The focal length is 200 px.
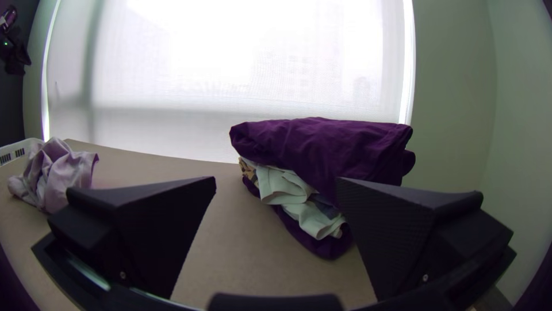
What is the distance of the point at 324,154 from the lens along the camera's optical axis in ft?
0.854

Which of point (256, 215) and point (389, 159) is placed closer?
point (389, 159)

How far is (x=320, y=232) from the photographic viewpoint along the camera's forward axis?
24.3 cm

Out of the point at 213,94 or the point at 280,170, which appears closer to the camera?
the point at 280,170

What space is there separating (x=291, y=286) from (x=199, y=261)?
12.0 cm

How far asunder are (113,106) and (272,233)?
76.3cm

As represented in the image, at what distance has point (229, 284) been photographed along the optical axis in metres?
0.173

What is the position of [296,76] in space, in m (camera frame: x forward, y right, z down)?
(0.619, 0.064, -0.177)

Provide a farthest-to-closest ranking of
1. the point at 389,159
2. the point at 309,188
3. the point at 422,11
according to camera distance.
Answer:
1. the point at 422,11
2. the point at 309,188
3. the point at 389,159

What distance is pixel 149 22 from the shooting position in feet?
1.743

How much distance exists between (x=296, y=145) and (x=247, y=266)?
0.605ft

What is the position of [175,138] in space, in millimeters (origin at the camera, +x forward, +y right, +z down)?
(631, -354, 23)

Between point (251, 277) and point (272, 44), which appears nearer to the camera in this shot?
point (251, 277)

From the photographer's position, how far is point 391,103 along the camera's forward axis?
2.170ft

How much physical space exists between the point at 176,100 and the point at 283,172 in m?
0.487

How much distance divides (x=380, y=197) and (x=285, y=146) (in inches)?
9.45

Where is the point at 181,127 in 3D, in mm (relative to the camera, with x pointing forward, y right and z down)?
(625, -327, -15)

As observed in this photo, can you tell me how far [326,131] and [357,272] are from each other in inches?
8.37

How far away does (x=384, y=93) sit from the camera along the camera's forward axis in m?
0.650

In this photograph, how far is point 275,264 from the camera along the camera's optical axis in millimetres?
215

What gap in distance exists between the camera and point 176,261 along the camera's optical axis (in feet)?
0.202

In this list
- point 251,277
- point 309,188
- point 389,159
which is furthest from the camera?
point 309,188

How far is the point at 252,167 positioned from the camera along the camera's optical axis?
0.397m
